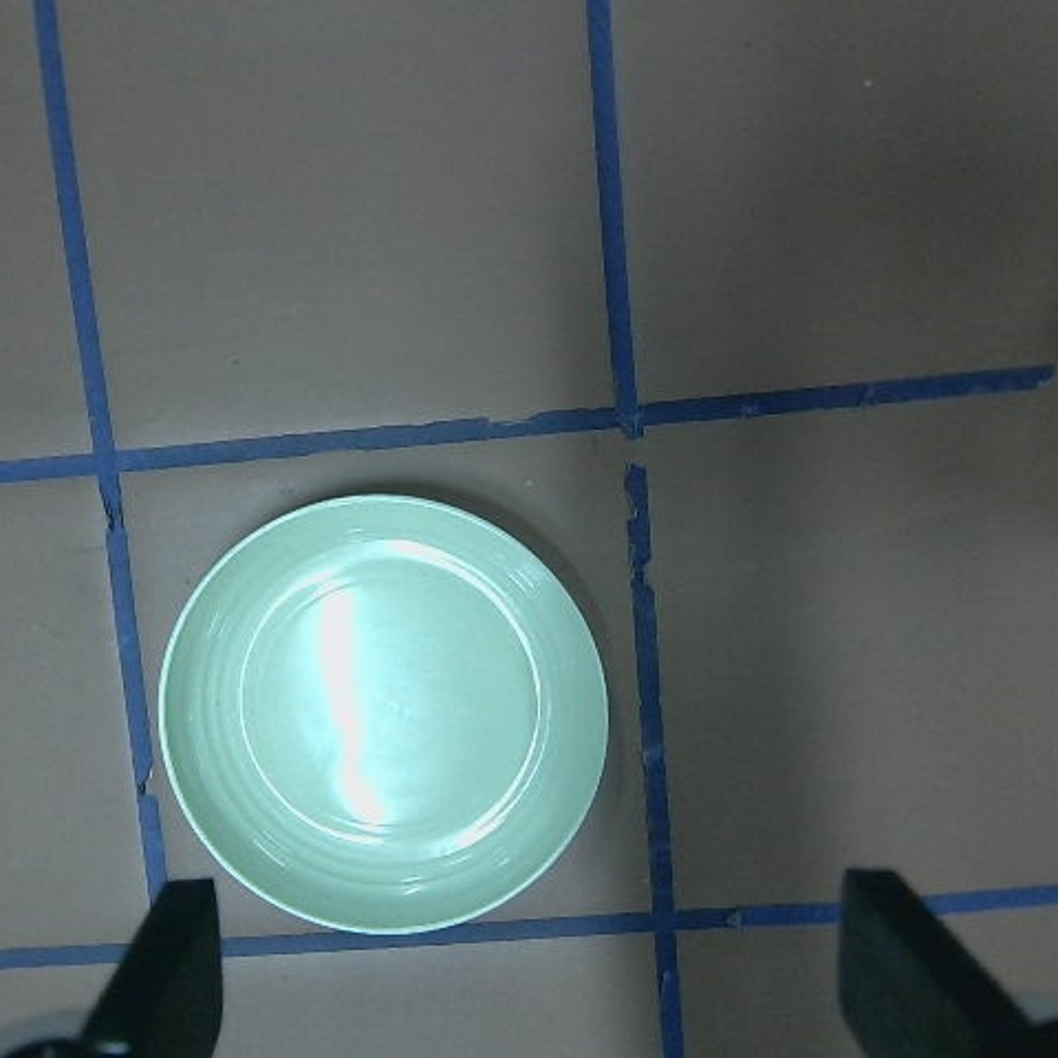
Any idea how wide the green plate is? Approximately 20.6 cm
